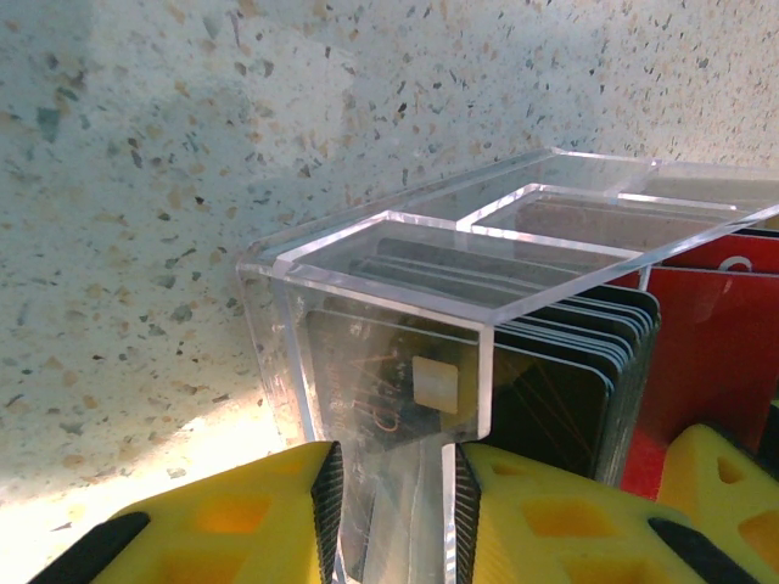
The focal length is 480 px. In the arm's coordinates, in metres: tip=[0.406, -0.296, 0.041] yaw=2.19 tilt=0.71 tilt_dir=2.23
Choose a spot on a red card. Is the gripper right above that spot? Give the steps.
Red card: pixel (732, 252)
Spot straight below the gripper: (395, 465)
Error right in the picture: about 0.056 m
Error up in the picture: about 0.040 m
Picture right, in the arm's axes = (cos(yaw), sin(yaw)) = (cos(2.19), sin(2.19)) = (-0.580, 0.814)
Picture up, in the arm's axes = (-sin(yaw), cos(yaw)) = (-0.814, -0.580)
Move = error right * picture right + error up * picture up = 0.056 * (-0.580, 0.814) + 0.040 * (-0.814, -0.580) = (-0.065, 0.022) m
Target = tip + move = (0.406, -0.296) + (-0.065, 0.022) = (0.341, -0.274) m
Distance to move = sqrt((-0.065)^2 + 0.022^2) = 0.069 m
Lined up (within 0.02 m)? 0.069 >= 0.02, so no
